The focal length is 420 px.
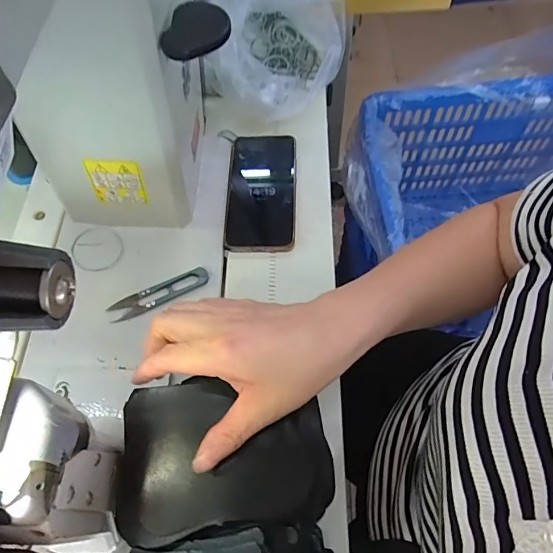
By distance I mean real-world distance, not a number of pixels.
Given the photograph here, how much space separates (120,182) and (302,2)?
1.132 ft

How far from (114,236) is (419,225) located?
76.9 cm

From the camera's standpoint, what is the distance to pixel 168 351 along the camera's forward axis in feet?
0.913

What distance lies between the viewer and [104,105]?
1.056 ft

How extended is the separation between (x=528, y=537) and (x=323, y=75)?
53.2 centimetres

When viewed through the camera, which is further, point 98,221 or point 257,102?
point 257,102

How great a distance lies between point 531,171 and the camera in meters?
1.047

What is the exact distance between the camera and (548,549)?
18.3 cm

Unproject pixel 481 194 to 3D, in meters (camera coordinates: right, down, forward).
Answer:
(0.519, -0.207, 1.096)

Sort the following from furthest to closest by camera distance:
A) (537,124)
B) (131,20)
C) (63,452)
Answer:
1. (537,124)
2. (131,20)
3. (63,452)

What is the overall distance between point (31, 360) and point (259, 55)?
44.7cm

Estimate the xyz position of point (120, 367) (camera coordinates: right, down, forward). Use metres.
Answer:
(-0.144, 0.084, 0.385)

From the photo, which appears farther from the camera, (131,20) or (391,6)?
(391,6)

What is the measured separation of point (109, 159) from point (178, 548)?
306 mm

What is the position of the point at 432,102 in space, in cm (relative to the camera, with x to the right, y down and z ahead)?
(29.6, -33.2, 82.2)

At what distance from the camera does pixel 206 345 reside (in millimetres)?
266

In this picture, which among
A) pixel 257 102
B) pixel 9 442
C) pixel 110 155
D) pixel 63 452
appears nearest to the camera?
pixel 9 442

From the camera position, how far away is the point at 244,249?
450 mm

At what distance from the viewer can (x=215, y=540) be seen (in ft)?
0.871

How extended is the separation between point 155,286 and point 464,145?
0.789 meters

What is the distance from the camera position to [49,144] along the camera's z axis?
356 mm

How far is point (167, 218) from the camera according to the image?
0.445m

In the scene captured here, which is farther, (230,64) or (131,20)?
(230,64)
